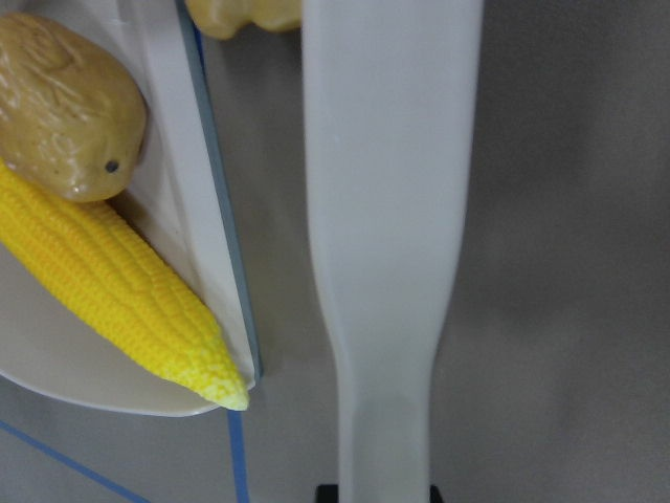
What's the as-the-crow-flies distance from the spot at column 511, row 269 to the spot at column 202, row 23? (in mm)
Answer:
139
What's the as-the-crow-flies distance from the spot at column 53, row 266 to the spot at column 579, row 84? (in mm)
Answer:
226
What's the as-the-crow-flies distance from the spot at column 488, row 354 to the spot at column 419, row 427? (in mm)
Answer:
83
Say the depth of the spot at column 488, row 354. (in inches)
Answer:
7.4
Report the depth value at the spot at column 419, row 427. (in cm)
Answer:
11.4
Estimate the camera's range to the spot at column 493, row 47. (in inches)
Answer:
6.0
